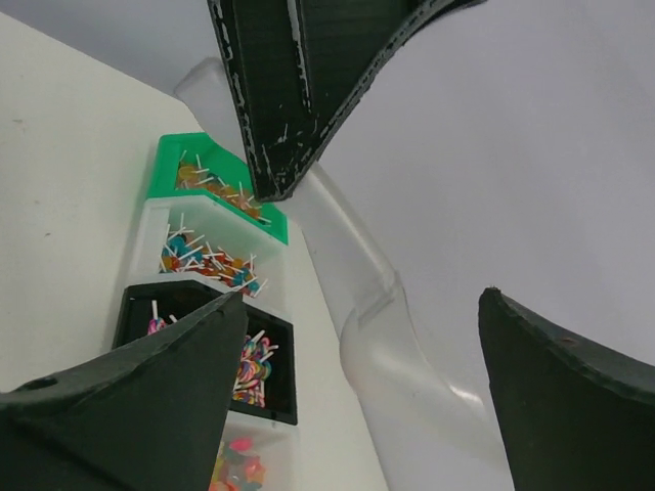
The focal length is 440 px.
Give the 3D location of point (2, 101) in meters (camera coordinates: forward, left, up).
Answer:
(0.481, 0.332, 0.148)

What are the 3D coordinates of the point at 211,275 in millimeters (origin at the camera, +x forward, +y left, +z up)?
(546, 139, -36)

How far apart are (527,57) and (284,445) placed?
62.1 cm

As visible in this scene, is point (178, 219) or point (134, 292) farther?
point (178, 219)

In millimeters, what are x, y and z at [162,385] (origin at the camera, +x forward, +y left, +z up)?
(91, 33, -28)

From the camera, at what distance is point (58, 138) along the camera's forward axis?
0.513 metres

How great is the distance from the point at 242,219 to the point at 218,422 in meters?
0.455

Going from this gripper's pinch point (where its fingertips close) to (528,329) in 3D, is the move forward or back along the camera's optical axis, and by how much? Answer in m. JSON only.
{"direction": "back", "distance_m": 0.046}

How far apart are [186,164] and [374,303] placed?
50.5cm

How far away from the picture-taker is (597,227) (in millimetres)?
543

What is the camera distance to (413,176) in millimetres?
718

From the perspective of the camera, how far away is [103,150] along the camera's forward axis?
0.554m

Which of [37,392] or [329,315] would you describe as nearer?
[37,392]

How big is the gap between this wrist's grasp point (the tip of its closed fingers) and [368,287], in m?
0.035

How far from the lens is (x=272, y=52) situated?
146mm

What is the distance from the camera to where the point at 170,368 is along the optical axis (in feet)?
0.309

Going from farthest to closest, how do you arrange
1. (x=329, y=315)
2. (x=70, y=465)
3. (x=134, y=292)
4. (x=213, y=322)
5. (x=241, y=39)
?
(x=329, y=315)
(x=134, y=292)
(x=241, y=39)
(x=213, y=322)
(x=70, y=465)

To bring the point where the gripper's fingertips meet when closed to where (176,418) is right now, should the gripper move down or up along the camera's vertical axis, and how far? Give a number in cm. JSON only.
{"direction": "down", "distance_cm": 1.8}

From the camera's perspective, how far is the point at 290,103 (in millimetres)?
153

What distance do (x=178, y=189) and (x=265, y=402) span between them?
0.292 m

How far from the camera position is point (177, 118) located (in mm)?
707

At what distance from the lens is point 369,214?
75.4cm

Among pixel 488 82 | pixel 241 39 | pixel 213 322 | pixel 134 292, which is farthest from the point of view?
pixel 488 82

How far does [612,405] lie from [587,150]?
605mm

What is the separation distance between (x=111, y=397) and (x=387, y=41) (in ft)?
0.417

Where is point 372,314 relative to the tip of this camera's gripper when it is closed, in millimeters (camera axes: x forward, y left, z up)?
(34, -7, -10)

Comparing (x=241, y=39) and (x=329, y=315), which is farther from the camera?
(x=329, y=315)
